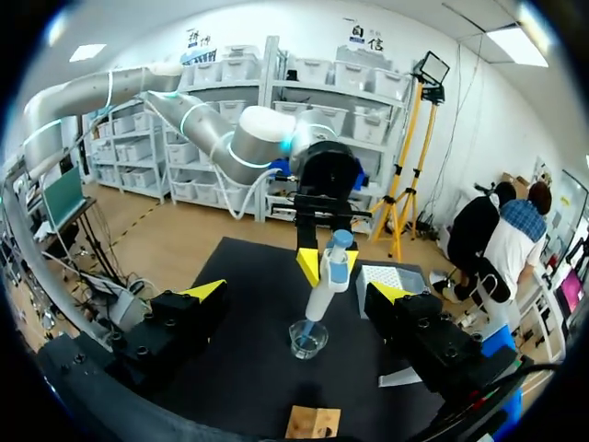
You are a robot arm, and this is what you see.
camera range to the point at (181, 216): 75 inches
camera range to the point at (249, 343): 13 inches
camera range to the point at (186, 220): 74 inches
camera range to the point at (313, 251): 8 inches
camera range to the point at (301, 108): 55 inches
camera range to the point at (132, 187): 85 inches
